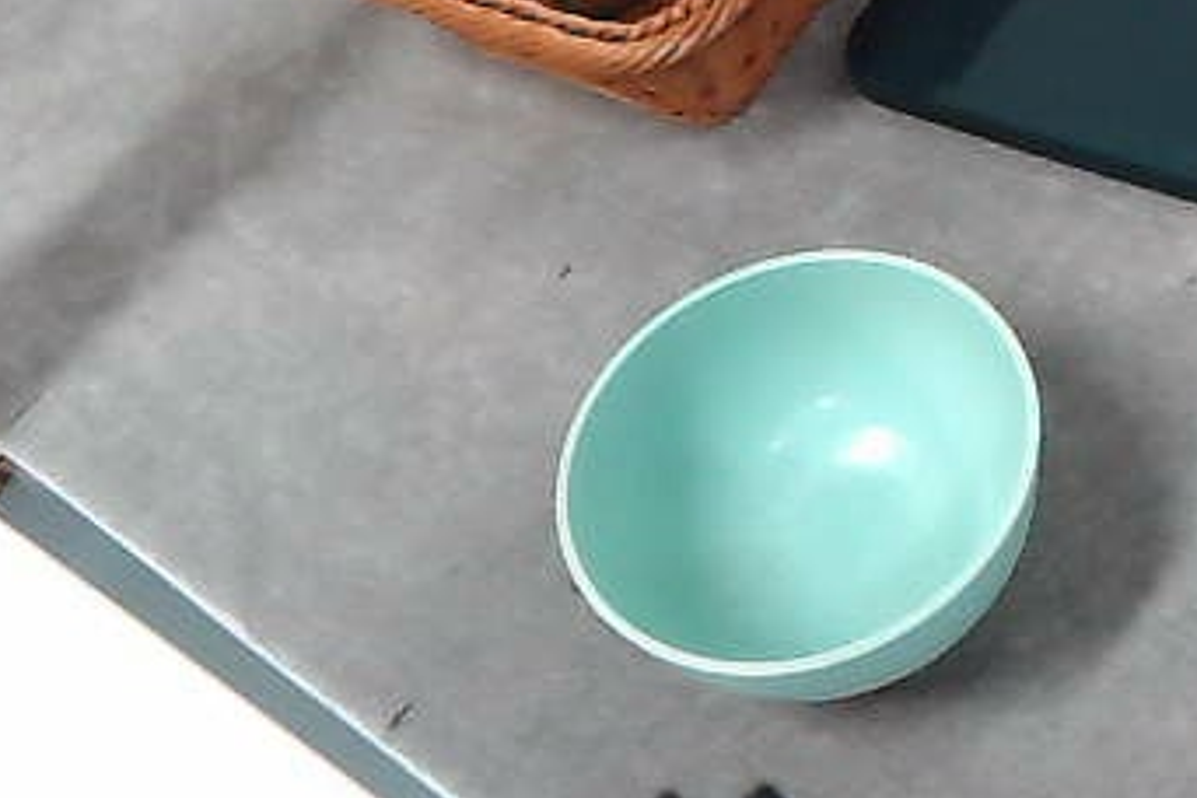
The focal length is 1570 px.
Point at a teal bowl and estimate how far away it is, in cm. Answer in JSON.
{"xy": [803, 460], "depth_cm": 42.2}
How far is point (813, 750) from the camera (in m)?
0.392
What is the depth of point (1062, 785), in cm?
36.7
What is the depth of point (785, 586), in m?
0.410
